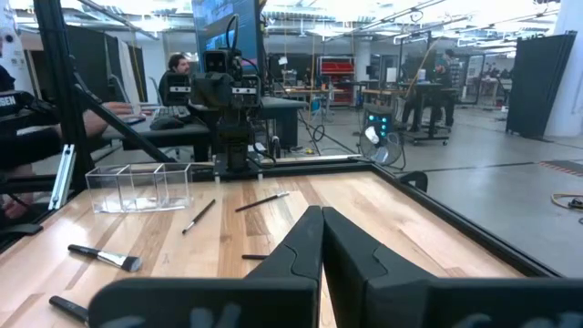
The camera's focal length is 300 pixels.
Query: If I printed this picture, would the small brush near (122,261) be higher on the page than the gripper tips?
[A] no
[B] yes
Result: [A] no
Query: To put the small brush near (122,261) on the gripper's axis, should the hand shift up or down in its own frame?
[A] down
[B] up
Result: [A] down
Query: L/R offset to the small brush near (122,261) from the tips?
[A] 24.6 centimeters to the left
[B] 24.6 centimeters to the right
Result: [A] 24.6 centimeters to the left
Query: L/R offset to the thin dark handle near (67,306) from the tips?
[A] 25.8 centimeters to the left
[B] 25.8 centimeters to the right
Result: [A] 25.8 centimeters to the left
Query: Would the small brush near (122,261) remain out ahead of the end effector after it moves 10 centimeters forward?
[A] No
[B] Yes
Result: [B] Yes
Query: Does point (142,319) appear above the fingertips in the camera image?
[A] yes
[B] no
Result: [B] no
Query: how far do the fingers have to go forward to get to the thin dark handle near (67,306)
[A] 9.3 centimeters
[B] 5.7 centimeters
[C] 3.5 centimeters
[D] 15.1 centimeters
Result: [D] 15.1 centimeters
